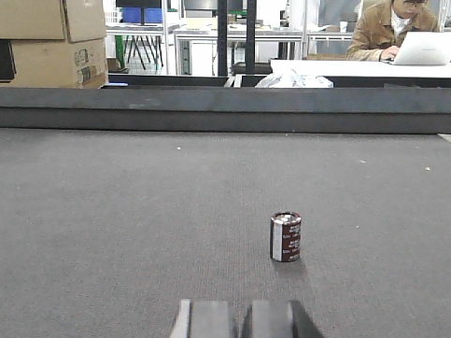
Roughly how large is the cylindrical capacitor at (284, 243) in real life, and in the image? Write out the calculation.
Real size ≈ 4.7 cm
Edge pixels: (283, 261), (286, 212)
Apparent size = √((286 − 283)² + (261 − 212)²) = 49 px
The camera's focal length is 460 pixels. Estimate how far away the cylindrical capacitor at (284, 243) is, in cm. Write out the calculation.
Depth = focal length × real size ÷ apparent size = 460 × 4.7 ÷ 49 = 44.1 cm
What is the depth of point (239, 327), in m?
0.42
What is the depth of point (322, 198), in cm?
59.3
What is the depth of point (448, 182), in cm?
64.5
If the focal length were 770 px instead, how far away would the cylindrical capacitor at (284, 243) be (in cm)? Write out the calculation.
Depth = focal length × real size ÷ apparent size = 770 × 4.7 ÷ 49 = 73.9 cm
